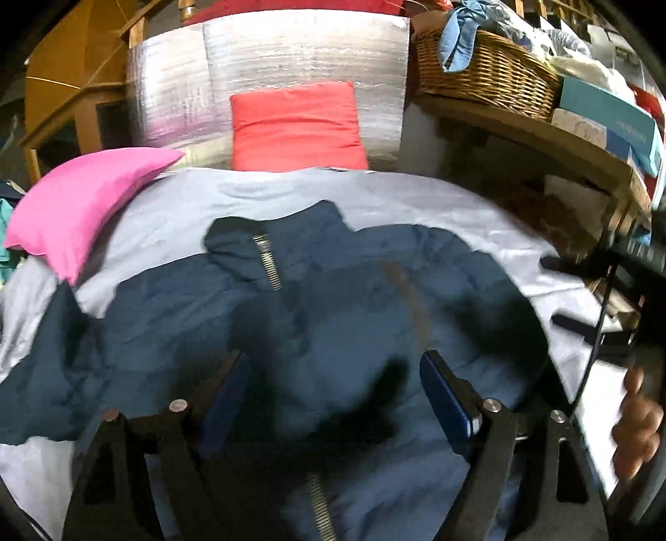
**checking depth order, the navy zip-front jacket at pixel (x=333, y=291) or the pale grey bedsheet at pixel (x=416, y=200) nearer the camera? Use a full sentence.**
The nearer to the camera, of the navy zip-front jacket at pixel (x=333, y=291) and the pale grey bedsheet at pixel (x=416, y=200), is the navy zip-front jacket.

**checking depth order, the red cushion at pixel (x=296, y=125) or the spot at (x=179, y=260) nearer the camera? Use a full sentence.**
The nearer to the camera, of the red cushion at pixel (x=296, y=125) and the spot at (x=179, y=260), is the spot at (x=179, y=260).

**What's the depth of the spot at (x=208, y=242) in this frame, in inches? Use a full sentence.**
Relative to the camera, the spot at (x=208, y=242) sits at a depth of 10.4 in.

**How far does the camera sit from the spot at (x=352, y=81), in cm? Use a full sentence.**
From where the picture was taken, the spot at (x=352, y=81) is about 65.7 cm away.

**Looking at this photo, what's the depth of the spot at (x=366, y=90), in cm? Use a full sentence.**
From the viewpoint of this photo, the spot at (x=366, y=90) is 68.3 cm away.

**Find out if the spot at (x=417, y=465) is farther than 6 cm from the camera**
yep

